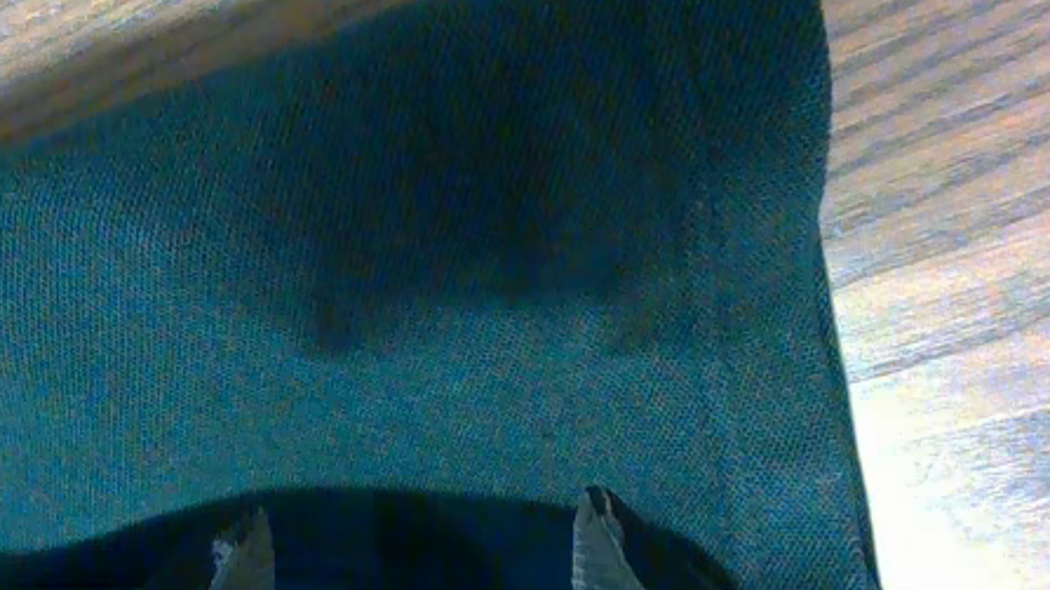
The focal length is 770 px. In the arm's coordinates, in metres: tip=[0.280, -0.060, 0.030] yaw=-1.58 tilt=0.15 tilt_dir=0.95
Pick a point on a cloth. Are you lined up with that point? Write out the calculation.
Cloth: pixel (402, 280)
Where the gripper would land: (446, 400)
Gap right in the picture ~ -0.007 m
Gap up in the picture ~ 0.023 m
Picture right, in the arm's axes = (cos(yaw), sin(yaw)) = (cos(-1.58), sin(-1.58)) = (-0.009, -1.000)
Picture up, in the arm's axes = (-sin(yaw), cos(yaw)) = (1.000, -0.009)
Move = gap right * picture right + gap up * picture up = -0.007 * (-0.009, -1.000) + 0.023 * (1.000, -0.009) = (0.023, 0.007) m
New position = tip + move = (0.280, -0.060) + (0.023, 0.007) = (0.303, -0.053) m
Distance to move = sqrt(0.023**2 + 0.007**2) = 0.024 m
Lined up (within 0.02 m)? 0.024 >= 0.02, so no
